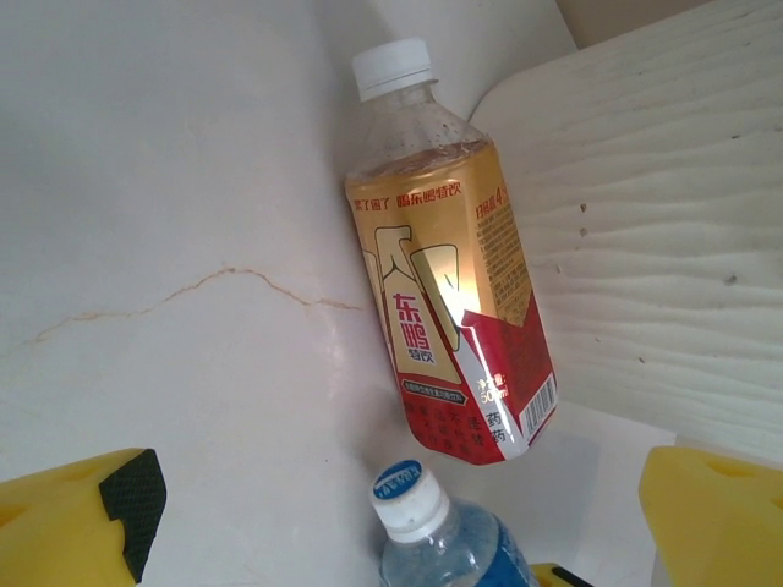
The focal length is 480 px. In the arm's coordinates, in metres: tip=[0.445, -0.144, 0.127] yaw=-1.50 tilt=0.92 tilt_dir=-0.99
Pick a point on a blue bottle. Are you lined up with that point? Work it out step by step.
Blue bottle: pixel (447, 543)
Where the gripper would land if it went straight down: (169, 388)
Offset right in the picture ≈ 0.098 m
Offset up in the picture ≈ -0.081 m
Picture right, in the arm's axes = (cos(yaw), sin(yaw)) = (cos(-1.50), sin(-1.50)) = (0.071, -0.997)
Picture up, in the arm's axes = (-sin(yaw), cos(yaw)) = (0.997, 0.071)
Move = offset right × picture right + offset up × picture up = 0.098 × (0.071, -0.997) + (-0.081) × (0.997, 0.071) = (-0.074, -0.103) m
Goal = tip + move = (0.445, -0.144) + (-0.074, -0.103) = (0.371, -0.247) m
Distance to move = √((-0.074)² + (-0.103)²) = 0.127 m
Lined up (within 0.02 m)? 0.127 ≥ 0.02, so no
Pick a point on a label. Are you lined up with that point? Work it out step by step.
Label: pixel (442, 247)
Where the gripper would land if it went straight down: (169, 388)
Offset right in the picture ≈ 0.079 m
Offset up in the picture ≈ 0.046 m
Picture right, in the arm's axes = (cos(yaw), sin(yaw)) = (cos(-1.50), sin(-1.50)) = (0.071, -0.997)
Picture up, in the arm's axes = (-sin(yaw), cos(yaw)) = (0.997, 0.071)
Move = offset right × picture right + offset up × picture up = 0.079 × (0.071, -0.997) + 0.046 × (0.997, 0.071) = (0.051, -0.075) m
Goal = tip + move = (0.445, -0.144) + (0.051, -0.075) = (0.496, -0.219) m
Distance to move = √(0.051² + (-0.075)²) = 0.091 m
Lined up (within 0.02 m)? 0.091 ≥ 0.02, so no
